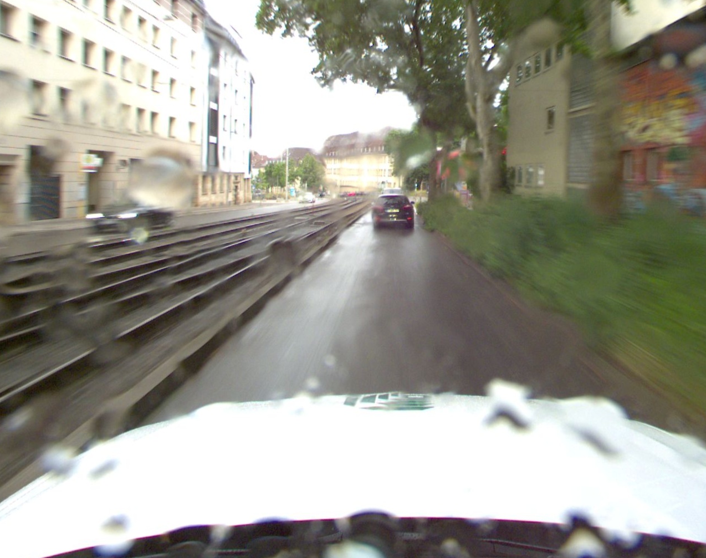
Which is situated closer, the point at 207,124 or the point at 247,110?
the point at 207,124

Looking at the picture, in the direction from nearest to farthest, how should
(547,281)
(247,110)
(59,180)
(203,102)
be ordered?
(547,281) < (59,180) < (203,102) < (247,110)

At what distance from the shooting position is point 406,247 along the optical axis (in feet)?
47.2

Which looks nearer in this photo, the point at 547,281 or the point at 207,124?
the point at 547,281

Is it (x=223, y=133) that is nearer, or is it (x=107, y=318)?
(x=107, y=318)

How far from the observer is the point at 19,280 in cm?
911

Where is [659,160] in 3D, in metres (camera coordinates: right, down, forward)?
(7.47, -2.81, 12.37)

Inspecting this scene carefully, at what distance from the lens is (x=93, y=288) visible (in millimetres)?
9244

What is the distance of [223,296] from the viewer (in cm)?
848

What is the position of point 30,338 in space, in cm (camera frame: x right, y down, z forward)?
(-331, 57, 593)

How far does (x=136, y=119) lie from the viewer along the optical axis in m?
34.9

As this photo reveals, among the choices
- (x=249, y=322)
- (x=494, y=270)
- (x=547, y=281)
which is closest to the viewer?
(x=547, y=281)

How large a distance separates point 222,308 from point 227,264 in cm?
359

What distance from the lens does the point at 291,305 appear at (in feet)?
24.8

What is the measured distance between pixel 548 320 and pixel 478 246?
4.16 meters

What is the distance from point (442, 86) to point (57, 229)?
1739 centimetres

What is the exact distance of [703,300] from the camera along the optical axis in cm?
404

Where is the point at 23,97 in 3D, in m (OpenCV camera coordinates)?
(-14.52, -7.98, 23.65)

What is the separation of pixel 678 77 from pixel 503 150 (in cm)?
2676

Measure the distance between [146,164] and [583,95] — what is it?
27.7 metres

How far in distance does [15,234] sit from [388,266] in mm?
15575

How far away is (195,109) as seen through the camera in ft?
145

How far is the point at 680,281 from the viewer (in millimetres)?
4292
